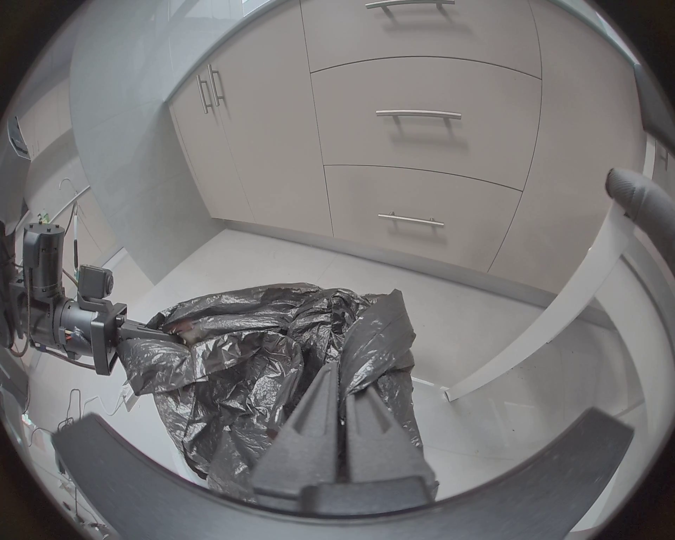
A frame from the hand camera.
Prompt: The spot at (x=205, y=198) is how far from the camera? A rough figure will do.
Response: Roughly 78 centimetres

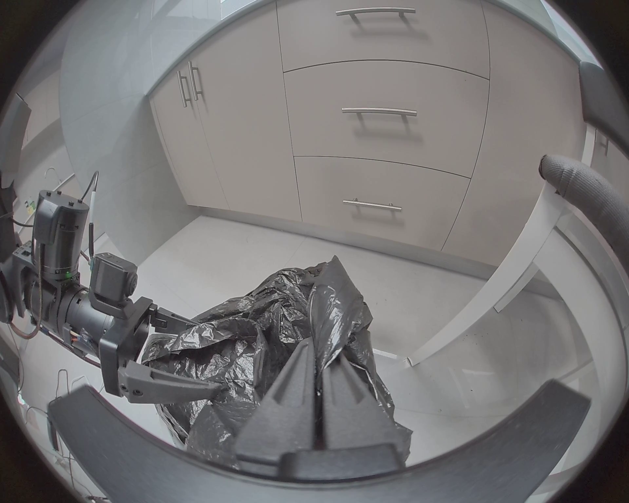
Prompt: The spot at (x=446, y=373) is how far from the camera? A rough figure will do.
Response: Roughly 29 centimetres

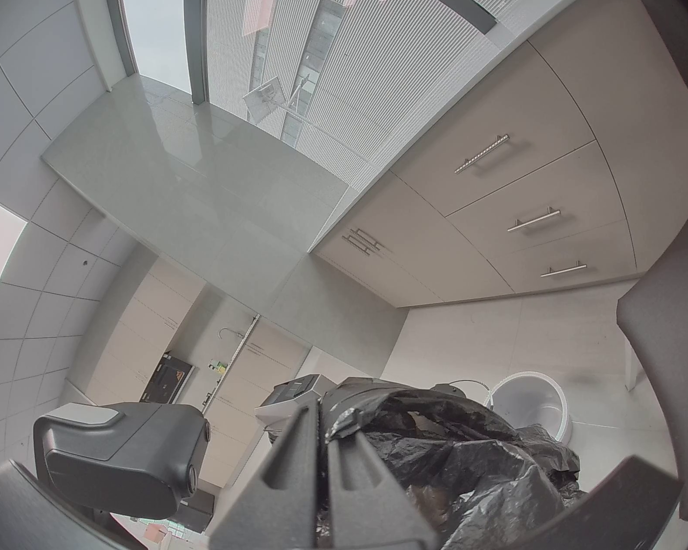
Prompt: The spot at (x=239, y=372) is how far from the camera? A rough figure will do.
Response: Roughly 229 centimetres

